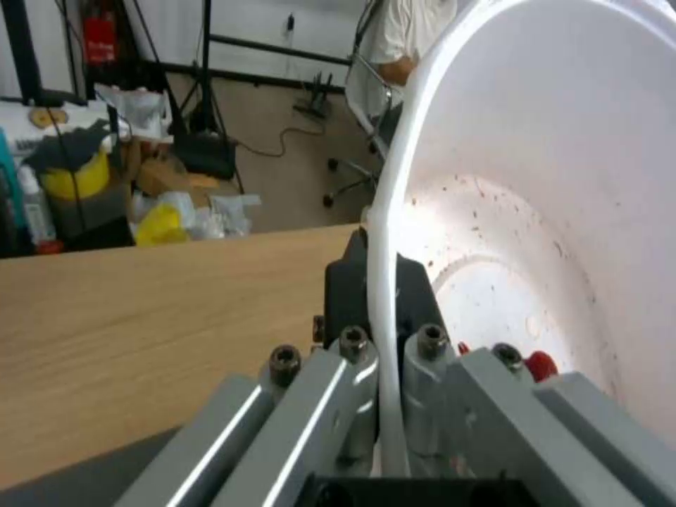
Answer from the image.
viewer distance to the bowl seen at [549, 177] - 220 mm
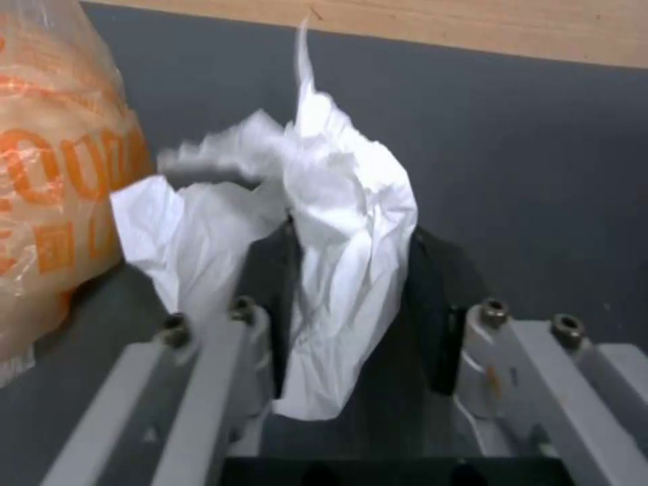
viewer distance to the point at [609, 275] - 133 mm
